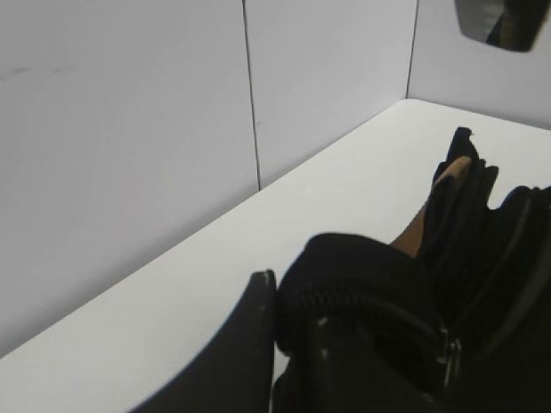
Estimate how far from the lens the pale wall at <126, 124> is. Round it. Answer: I'd estimate 39 cm.
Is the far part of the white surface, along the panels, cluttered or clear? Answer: It is clear, with nothing sitting along the panels.
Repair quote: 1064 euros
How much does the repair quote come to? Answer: 1064 euros
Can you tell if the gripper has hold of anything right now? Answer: I can't tell, because no gripper can be clearly made out in this view.
Tell me if the point at <348, 302> is nearer to the camera than 4 cm. Answer: No
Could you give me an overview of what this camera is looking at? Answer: A bulky black item, possibly fabric, fills the lower right of the view, with a strip of tan showing among its dark folds. Behind it are a plain white surface and pale grey panels with dark seams between them. Part of a blurry greyish object pokes in at the top right corner.
